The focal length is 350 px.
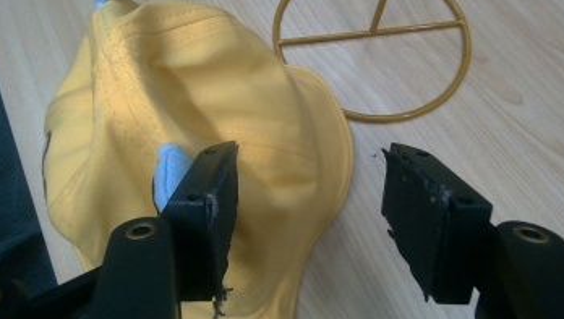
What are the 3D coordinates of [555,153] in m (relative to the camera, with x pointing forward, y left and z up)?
(0.256, -0.197, 0.005)

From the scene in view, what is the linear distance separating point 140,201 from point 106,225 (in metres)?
0.021

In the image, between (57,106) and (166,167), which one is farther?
(57,106)

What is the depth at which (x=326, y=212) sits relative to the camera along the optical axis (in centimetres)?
22.1

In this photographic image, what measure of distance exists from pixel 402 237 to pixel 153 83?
0.090 m

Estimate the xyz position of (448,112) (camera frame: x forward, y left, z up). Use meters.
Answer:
(0.266, -0.125, 0.035)

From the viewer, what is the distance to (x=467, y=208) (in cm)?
7.0

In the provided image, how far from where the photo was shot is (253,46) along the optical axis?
0.573ft

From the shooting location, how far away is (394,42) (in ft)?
0.940

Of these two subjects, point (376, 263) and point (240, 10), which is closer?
point (376, 263)

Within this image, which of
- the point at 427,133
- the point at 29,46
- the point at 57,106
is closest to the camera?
the point at 57,106

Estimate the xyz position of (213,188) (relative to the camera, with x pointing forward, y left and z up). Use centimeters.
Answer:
(7.7, 1.5, -0.6)

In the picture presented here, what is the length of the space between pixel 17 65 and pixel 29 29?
0.114 feet

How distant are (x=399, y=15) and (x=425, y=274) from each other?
0.270 metres

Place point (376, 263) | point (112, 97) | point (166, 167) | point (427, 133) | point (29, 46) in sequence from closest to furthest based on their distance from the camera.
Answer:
point (166, 167) < point (112, 97) < point (376, 263) < point (427, 133) < point (29, 46)

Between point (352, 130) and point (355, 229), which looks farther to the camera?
point (352, 130)

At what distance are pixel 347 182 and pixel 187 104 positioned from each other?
0.123 m

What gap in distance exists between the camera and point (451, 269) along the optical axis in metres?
0.075

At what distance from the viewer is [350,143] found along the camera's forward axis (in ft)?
0.785

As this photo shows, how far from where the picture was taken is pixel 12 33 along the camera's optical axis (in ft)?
0.947

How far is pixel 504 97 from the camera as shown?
0.886ft

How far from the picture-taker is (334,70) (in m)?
0.278

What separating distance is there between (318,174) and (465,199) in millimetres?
126
